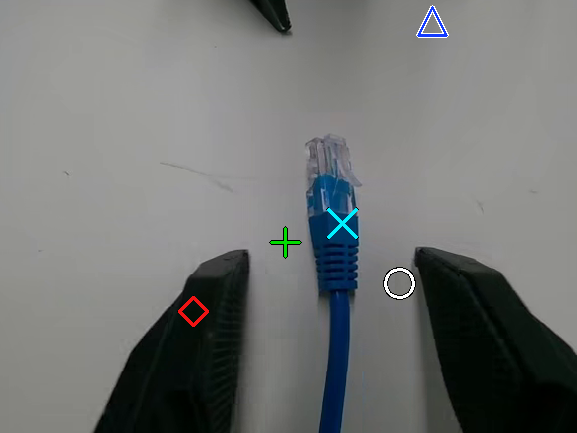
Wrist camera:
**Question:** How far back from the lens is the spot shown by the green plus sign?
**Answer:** 10.8 cm

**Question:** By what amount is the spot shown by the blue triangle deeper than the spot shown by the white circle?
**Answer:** 3.7 cm

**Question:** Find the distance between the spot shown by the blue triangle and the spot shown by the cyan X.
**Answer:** 9.0 cm

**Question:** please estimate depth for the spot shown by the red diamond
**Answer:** 7.1 cm

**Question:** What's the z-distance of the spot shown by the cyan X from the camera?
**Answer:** 10.0 cm

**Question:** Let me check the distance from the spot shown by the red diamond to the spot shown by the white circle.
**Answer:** 5.6 cm

